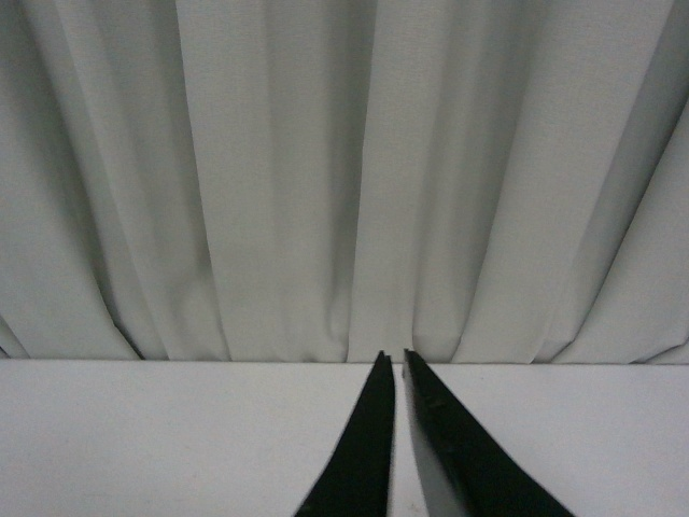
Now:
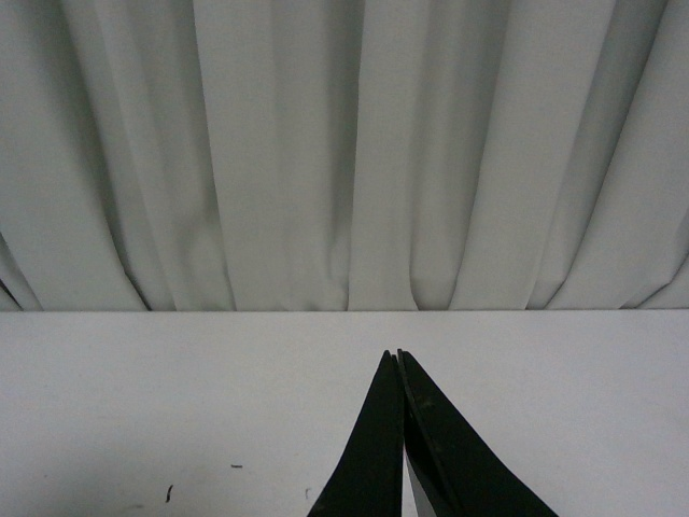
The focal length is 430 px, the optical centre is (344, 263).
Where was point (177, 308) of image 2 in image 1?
[169, 358]
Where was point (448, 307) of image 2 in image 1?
[450, 361]
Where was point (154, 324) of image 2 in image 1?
[145, 373]
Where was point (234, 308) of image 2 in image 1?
[228, 359]
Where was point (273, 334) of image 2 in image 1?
[269, 390]
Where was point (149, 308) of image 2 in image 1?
[140, 357]
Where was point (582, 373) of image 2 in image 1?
[591, 443]
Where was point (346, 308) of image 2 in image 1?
[345, 360]
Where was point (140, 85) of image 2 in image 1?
[126, 148]
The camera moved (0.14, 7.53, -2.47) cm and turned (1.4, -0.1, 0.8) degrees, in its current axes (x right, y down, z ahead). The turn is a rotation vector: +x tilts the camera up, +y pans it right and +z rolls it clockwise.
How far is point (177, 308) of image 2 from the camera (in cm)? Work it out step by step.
In image 1: (169, 358)
Lens distortion: small
With the camera's turn undone = (169, 358) rotated by (-1.4, 0.1, -0.8) degrees = (170, 371)
Shift in y = 371 - 308 = 63 px
Pixels from centre = 371 - 263 = 108 px
Depth = (focal length * move down - pixels from centre * move ahead) / shift = (430 * 7.53 - 108 * (-2.47)) / 63 = (3237.9 - (-266.76)) / 63 = 3504.66 / 63 = 55.6 cm
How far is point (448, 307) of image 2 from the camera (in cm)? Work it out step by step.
In image 1: (450, 361)
Lens distortion: small
With the camera's turn undone = (450, 361) rotated by (-1.4, 0.1, -0.8) degrees = (453, 371)
Shift in y = 371 - 307 = 64 px
Pixels from centre = 371 - 263 = 108 px
Depth = (focal length * move down - pixels from centre * move ahead) / shift = (430 * 7.53 - 108 * (-2.47)) / 64 = (3237.9 - (-266.76)) / 64 = 3504.66 / 64 = 54.8 cm
